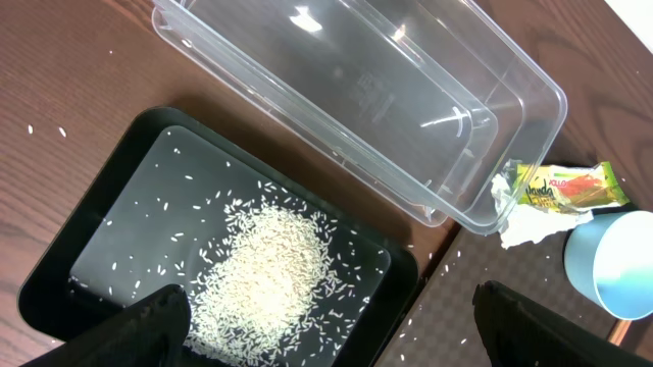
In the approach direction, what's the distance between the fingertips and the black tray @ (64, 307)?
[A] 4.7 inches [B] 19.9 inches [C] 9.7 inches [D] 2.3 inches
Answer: A
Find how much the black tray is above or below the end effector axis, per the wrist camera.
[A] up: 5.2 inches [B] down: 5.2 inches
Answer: B
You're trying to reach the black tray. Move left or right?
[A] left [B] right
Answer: A
